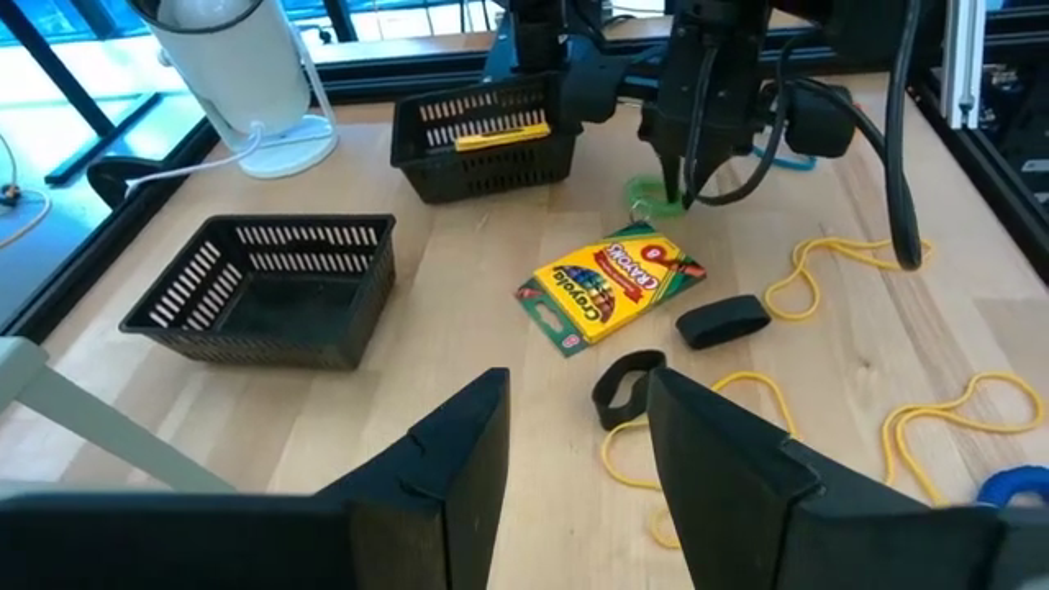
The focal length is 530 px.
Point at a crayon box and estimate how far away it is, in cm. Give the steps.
Position in the image: (610, 287)
Endpoints: (536, 324), (673, 242)
Apparent size = sqrt((673 - 536)^2 + (324 - 242)^2) = 160 px
Physical size ≈ 11.6 cm
Distance = focal length * physical size / apparent size = 530 * 11.6 / 160 = 38.4 cm
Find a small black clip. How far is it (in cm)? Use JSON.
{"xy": [720, 320], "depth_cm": 32.5}
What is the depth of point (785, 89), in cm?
32.6
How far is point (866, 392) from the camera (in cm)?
30.2
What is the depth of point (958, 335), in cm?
31.9
